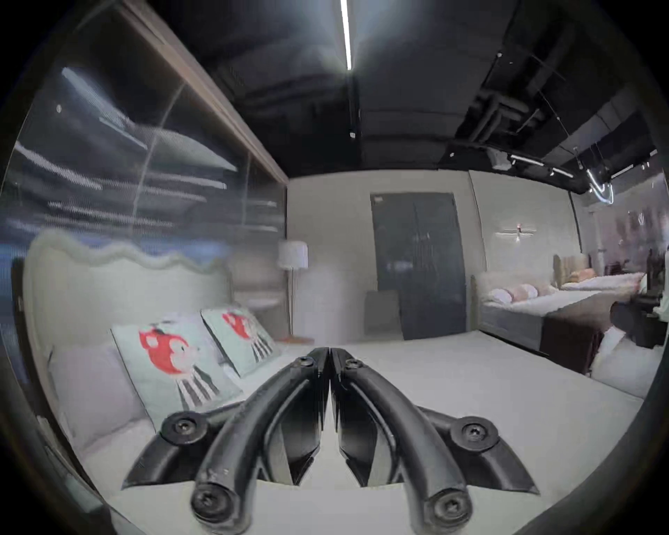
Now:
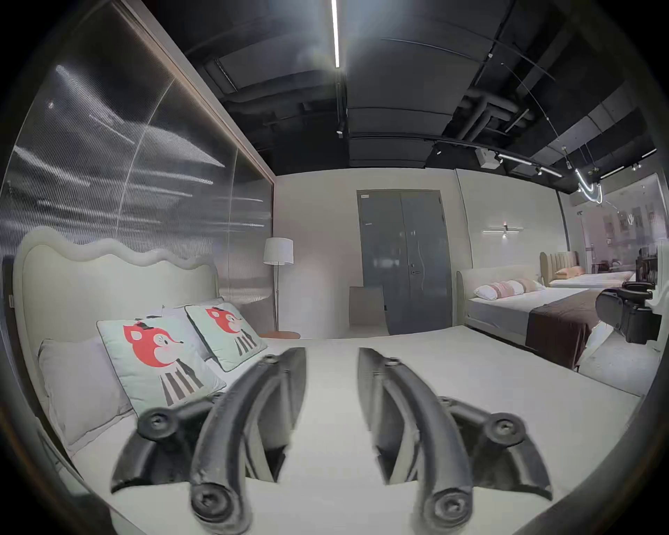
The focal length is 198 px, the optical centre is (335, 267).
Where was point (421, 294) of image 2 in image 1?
[435, 298]
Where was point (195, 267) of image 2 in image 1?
[209, 271]
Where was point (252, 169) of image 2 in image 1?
[265, 172]
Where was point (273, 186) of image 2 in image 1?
[286, 189]
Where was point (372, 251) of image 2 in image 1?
[386, 255]
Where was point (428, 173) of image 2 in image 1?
[441, 175]
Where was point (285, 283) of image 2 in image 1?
[299, 287]
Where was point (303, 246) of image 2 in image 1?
[317, 250]
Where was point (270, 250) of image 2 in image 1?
[284, 254]
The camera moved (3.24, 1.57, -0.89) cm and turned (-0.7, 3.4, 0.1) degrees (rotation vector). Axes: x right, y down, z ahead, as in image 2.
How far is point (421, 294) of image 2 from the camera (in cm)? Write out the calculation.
Match in image 1: (435, 298)
Lens distortion: too large to triangulate
Depth by eye ≈ 289.3 cm
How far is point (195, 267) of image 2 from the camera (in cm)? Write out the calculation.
Match in image 1: (209, 271)
Lens distortion: too large to triangulate
Depth by eye ≈ 124.6 cm
